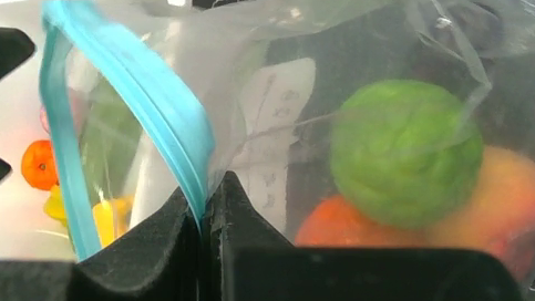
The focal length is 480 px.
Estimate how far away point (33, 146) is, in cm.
67.3
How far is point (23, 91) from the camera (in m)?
0.674
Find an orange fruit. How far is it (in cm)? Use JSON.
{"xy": [38, 165], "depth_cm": 66.3}
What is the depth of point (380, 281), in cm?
3.3
